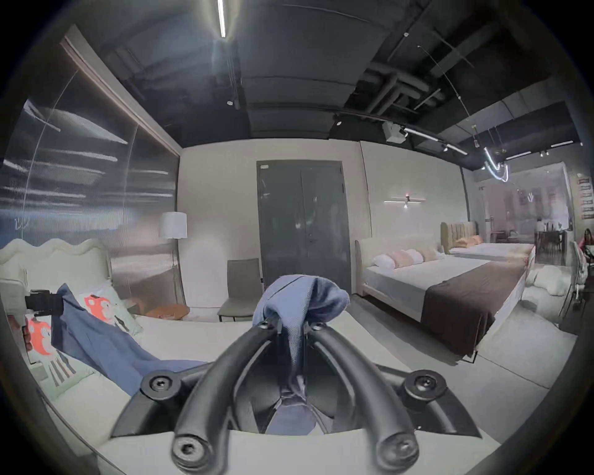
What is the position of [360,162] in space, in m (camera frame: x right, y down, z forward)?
(1.161, -1.384, 2.896)

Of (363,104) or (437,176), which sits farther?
(437,176)

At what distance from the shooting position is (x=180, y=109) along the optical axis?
2344 mm

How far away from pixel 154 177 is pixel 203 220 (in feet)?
3.37

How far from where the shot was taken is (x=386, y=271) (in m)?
2.24

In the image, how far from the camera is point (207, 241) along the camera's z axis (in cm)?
250.4

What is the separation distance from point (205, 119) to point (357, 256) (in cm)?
368.1

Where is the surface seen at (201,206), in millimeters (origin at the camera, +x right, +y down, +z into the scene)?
(-1512, -514, 2498)

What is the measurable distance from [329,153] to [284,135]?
2.692 feet

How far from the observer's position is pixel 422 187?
10.125 feet

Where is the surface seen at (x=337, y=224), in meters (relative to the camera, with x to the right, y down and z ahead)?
(0.671, -0.222, 2.826)

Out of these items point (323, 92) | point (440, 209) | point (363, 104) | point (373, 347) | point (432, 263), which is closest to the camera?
point (373, 347)

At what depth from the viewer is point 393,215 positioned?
2.96 metres

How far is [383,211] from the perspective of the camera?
2.92m

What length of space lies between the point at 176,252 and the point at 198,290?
701 mm

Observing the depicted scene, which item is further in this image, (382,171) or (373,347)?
(382,171)

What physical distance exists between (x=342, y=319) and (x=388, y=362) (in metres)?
0.49

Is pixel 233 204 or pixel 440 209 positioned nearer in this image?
pixel 233 204

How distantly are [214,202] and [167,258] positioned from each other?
3.701 feet

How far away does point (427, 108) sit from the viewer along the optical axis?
2375 mm

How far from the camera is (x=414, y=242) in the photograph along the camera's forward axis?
279.4cm

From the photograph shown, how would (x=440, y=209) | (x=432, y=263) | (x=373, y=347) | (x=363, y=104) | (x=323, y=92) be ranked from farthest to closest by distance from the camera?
(x=440, y=209)
(x=363, y=104)
(x=432, y=263)
(x=323, y=92)
(x=373, y=347)

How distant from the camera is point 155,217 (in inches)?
73.03
